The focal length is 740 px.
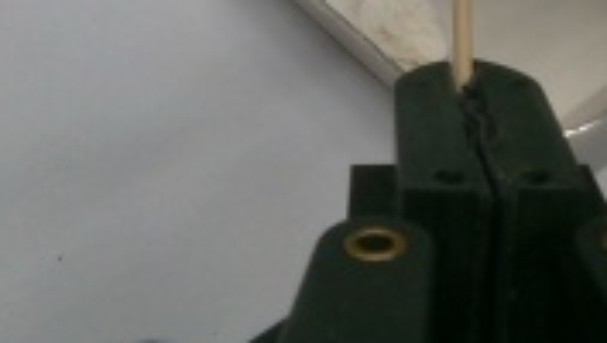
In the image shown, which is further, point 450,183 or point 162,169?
point 162,169

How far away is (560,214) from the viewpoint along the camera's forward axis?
77mm

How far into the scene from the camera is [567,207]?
0.08 meters

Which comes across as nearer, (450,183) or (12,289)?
(450,183)

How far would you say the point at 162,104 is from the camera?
0.20 m

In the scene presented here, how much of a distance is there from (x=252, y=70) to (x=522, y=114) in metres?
0.12

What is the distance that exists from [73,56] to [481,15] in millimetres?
117

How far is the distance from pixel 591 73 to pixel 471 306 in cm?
14.7

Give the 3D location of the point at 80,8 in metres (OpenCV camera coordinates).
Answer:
(-0.063, -0.047, 0.216)

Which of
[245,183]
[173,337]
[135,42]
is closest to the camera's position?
[173,337]

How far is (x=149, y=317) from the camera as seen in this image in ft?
0.53

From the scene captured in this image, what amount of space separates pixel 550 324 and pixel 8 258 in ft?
0.42

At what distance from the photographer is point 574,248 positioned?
0.229ft

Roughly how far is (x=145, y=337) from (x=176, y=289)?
0.039 ft

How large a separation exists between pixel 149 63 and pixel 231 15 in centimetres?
2.9

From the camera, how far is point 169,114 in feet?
0.64

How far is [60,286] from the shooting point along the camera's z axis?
166 mm

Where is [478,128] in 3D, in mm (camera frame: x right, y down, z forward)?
(22, -5, 91)

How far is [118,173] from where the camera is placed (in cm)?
18.3

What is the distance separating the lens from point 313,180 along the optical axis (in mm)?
183

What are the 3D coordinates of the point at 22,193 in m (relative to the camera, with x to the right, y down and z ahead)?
(-0.064, 0.004, 0.179)

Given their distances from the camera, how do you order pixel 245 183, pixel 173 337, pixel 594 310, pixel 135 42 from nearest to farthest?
pixel 594 310 → pixel 173 337 → pixel 245 183 → pixel 135 42
